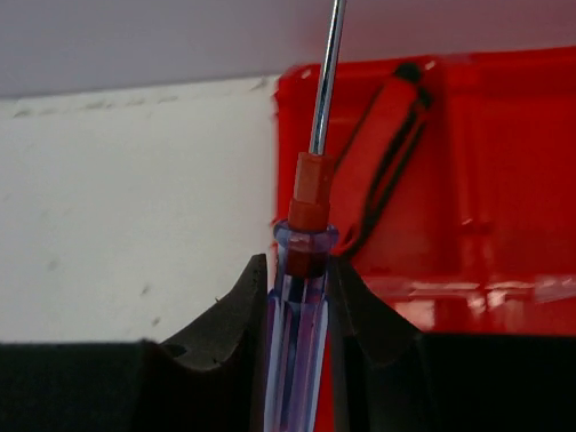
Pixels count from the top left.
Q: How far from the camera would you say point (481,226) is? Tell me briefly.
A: From the lens, point (481,226) is about 25.7 centimetres away.
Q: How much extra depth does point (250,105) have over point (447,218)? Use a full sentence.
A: The distance from the camera to point (250,105) minus the distance to point (447,218) comes out to 10.7 centimetres.
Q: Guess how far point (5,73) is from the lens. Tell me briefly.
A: From the lens, point (5,73) is about 38.2 centimetres away.
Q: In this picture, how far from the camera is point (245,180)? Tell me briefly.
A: Judging by eye, point (245,180) is 37.4 centimetres from the camera.
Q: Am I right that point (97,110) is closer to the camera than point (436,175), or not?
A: No.
